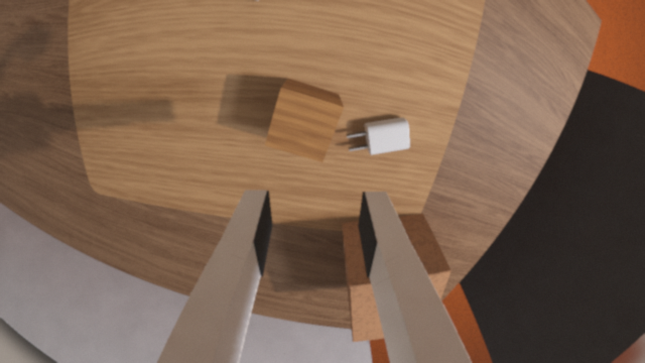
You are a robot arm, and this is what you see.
I want to know how far the plug at <384, 136> is from the cube at <304, 120>.
0.074 m

How long would a straight line from the surface at <432, 169> to the surface at <610, 94> be?
0.456 m

How far does the plug at <384, 136> lie from the point of view of this shot?
0.218 m

Which would the camera see as farther away: the surface at <212, 30> or the surface at <559, 114>?
the surface at <559, 114>

Which is farther away in this picture, the surface at <564, 231> or the cube at <304, 120>?
the surface at <564, 231>

